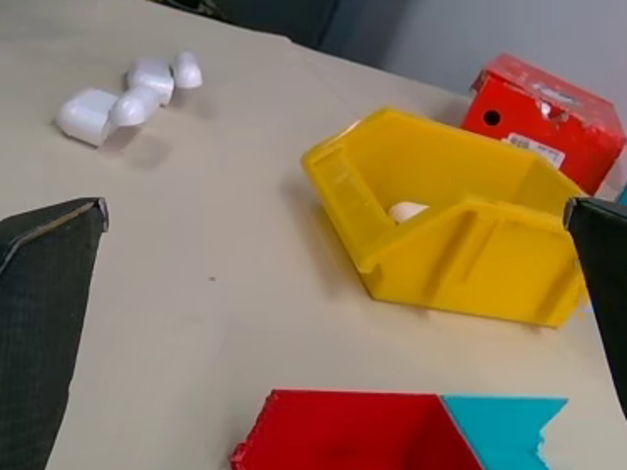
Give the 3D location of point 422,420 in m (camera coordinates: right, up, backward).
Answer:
(0.042, -0.071, -0.260)

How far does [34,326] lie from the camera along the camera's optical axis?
0.246ft

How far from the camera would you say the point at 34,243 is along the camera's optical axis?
2.94 inches

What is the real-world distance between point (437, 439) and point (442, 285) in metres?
0.131

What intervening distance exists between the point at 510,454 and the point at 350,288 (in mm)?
126

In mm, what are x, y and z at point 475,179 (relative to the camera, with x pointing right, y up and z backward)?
(119, 41, -481)

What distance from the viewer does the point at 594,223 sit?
9.5cm

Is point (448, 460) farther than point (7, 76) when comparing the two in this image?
No

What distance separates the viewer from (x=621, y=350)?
0.289 feet

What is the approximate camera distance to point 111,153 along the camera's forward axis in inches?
15.74

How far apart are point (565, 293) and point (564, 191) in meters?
0.094

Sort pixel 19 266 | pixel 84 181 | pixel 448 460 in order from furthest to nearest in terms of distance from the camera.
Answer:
pixel 84 181 → pixel 448 460 → pixel 19 266

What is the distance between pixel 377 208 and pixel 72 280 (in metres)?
0.302

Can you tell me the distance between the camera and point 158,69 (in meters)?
0.465

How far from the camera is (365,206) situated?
0.388 m

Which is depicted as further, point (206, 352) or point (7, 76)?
point (7, 76)

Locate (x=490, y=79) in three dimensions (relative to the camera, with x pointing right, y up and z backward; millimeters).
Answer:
(189, 166, -688)

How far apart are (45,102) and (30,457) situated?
15.23 inches

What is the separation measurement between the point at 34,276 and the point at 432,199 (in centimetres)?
42.0

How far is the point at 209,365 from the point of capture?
27.9 cm

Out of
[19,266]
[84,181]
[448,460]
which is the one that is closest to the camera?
[19,266]

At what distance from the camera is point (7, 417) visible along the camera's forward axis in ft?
0.224

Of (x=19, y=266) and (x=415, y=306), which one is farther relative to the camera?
(x=415, y=306)
